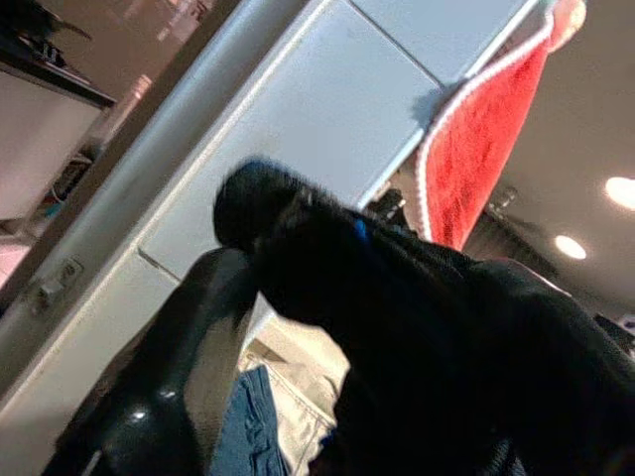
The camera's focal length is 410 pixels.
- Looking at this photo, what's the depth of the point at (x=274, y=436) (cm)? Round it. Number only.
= 43
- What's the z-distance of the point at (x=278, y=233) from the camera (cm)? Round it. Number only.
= 10
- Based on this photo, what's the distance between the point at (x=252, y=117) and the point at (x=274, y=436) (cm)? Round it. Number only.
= 32
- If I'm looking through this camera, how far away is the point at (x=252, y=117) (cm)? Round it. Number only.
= 33
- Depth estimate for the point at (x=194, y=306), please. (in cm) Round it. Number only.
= 7
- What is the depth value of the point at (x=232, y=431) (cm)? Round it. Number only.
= 35
